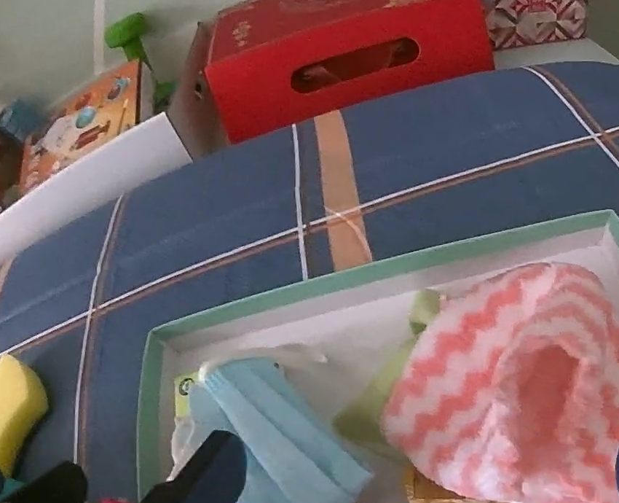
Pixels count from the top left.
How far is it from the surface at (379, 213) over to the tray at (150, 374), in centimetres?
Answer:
18.5 cm
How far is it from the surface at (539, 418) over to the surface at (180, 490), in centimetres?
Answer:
11.7 cm
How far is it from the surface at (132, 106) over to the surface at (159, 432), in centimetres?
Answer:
42.8 cm
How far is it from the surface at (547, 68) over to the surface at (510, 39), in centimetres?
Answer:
21.2 cm
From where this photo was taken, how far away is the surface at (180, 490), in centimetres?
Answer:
8.3 cm
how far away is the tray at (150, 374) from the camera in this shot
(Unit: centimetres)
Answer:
26.0 cm
